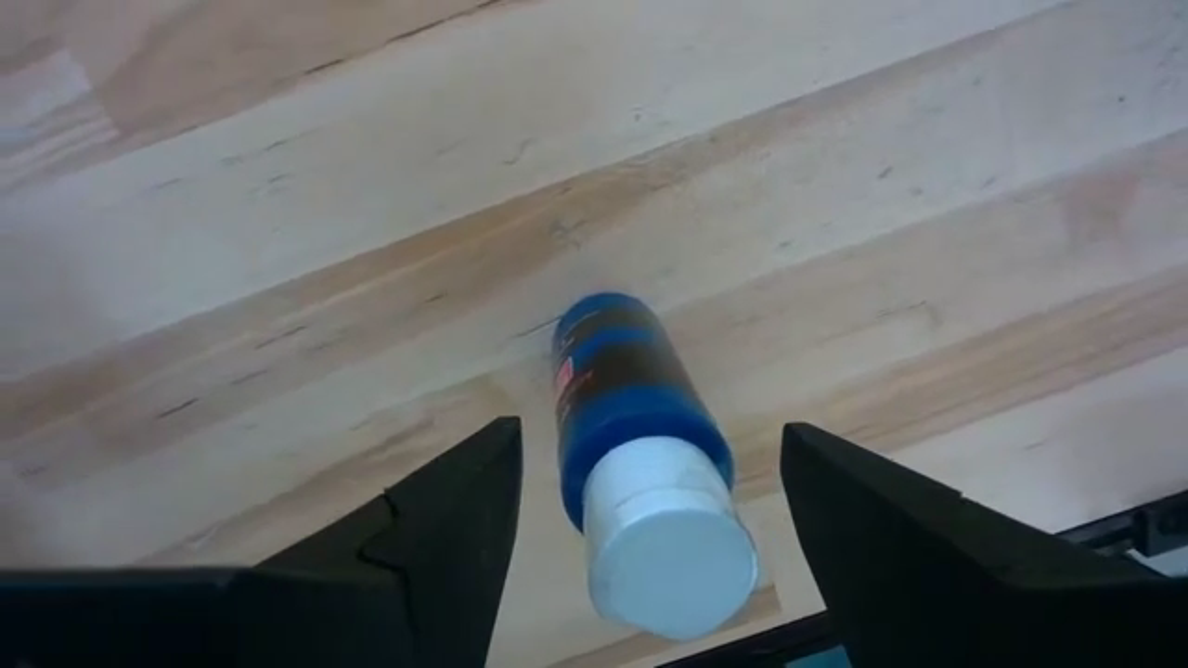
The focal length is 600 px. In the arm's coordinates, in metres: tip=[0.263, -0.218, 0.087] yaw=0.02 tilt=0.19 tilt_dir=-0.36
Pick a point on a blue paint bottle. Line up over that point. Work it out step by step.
Blue paint bottle: at (632, 398)
Spot straight below the gripper: (655, 443)
Error right in the picture ~ -0.003 m
Error up in the picture ~ 0.004 m
Picture right, in the arm's axes = (cos(yaw), sin(yaw)) = (cos(0.02), sin(0.02)) = (1.000, 0.020)
Picture up, in the arm's axes = (-sin(yaw), cos(yaw)) = (-0.020, 1.000)
Move = error right * picture right + error up * picture up = -0.003 * (1.000, 0.020) + 0.004 * (-0.020, 1.000) = (-0.003, 0.004) m
Goal = tip + move = (0.263, -0.218) + (-0.003, 0.004) = (0.260, -0.214) m
Length of the move = sqrt((-0.003)**2 + 0.004**2) = 0.005 m
Lined up before moving (within 0.02 m)? 0.005 < 0.02, so yes
